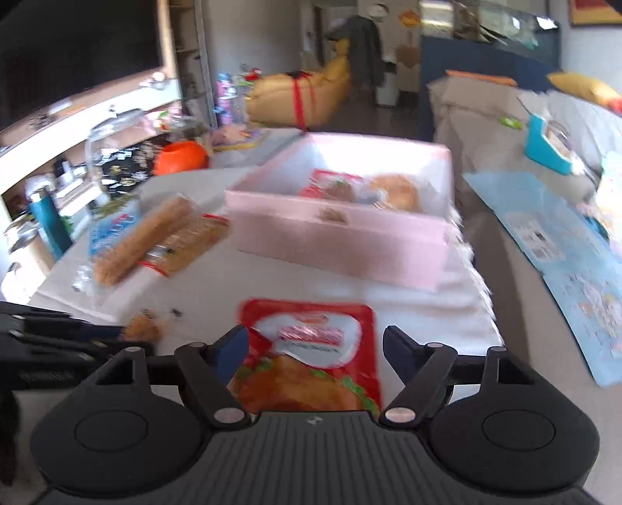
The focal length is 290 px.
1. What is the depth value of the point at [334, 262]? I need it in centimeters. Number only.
25.2
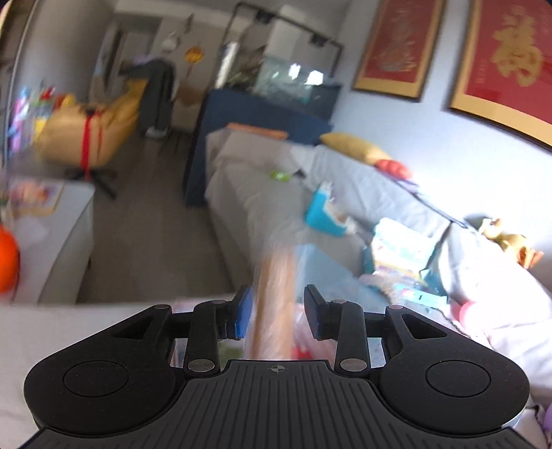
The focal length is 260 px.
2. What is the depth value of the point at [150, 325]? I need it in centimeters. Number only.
7.6
